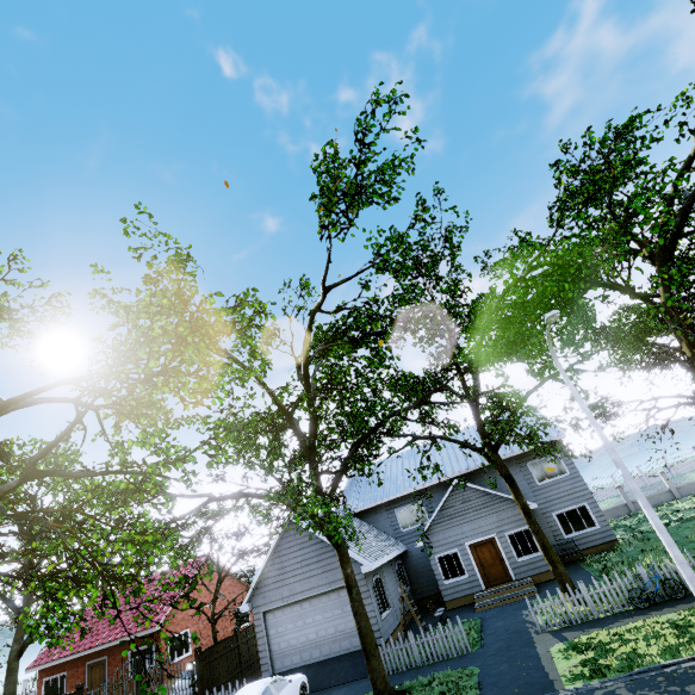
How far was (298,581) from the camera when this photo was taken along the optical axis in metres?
18.6

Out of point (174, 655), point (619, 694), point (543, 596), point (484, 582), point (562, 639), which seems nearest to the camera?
point (619, 694)

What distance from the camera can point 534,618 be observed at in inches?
544

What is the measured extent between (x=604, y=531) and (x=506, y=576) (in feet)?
21.8

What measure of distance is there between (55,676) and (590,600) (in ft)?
106

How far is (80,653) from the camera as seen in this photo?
79.9 feet

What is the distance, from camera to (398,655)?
16160 millimetres

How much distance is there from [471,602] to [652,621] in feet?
33.8

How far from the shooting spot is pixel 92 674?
24.4 m

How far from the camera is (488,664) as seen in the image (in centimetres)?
1259

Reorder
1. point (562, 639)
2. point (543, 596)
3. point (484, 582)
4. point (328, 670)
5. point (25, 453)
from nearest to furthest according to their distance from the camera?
point (25, 453) → point (562, 639) → point (328, 670) → point (543, 596) → point (484, 582)

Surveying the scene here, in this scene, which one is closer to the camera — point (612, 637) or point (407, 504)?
point (612, 637)

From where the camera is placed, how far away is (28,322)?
11.3m

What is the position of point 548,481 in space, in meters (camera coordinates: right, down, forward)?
(12.25, 8.11, 23.47)

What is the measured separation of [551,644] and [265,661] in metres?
12.7

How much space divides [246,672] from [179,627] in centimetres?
853

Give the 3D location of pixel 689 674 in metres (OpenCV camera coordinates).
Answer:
(7.71, 7.36, 8.82)

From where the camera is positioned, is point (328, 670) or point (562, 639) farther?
point (328, 670)

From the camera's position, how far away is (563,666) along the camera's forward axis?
10.9 meters

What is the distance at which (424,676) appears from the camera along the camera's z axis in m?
13.3

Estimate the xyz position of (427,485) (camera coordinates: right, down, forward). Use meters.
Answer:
(5.19, 8.99, 25.06)

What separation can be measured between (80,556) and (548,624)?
14.9 metres

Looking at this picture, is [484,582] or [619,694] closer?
[619,694]
